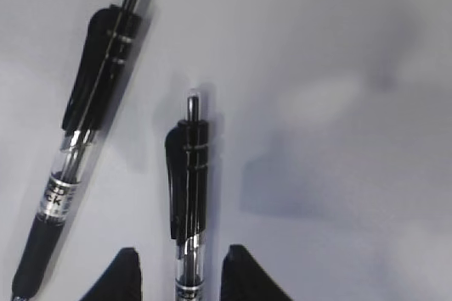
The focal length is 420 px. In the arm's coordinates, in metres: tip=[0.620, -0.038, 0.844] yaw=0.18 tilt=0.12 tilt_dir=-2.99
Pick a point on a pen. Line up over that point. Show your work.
Pen: at (113, 26)
Spot straight below the gripper: (187, 197)
Gap right in the image ≈ -0.026 m
Gap up in the image ≈ 0.060 m
Image right, in the arm's axes = (cos(yaw), sin(yaw)) = (cos(0.18), sin(0.18)) = (0.984, 0.179)
Image up, in the arm's axes = (-sin(yaw), cos(yaw)) = (-0.179, 0.984)
Move = gap right * image right + gap up * image up = -0.026 * (0.984, 0.179) + 0.060 * (-0.179, 0.984) = (-0.036, 0.054) m
New position = tip + move = (0.620, -0.038) + (-0.036, 0.054) = (0.584, 0.016) m
Length of the move = sqrt((-0.036)^2 + 0.054^2) = 0.065 m
Lined up before the move (within 0.02 m)? 0.065 >= 0.02, so no
